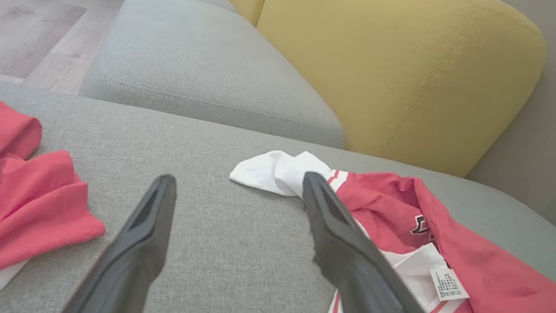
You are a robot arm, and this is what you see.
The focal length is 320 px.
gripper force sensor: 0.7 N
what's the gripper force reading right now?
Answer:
the gripper force sensor reads 0.7 N.
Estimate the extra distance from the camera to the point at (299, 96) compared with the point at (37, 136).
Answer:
About 49.3 centimetres
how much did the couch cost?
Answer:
can't tell from a photo
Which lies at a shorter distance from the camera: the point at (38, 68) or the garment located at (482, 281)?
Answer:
The garment located at (482, 281)
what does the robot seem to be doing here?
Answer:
it looks like it's picking up or tidying clothes on a couch.
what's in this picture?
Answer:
two dark gripper fingers reach over a grey couch with a yellow cushion, with red and white clothing lying on the seat.
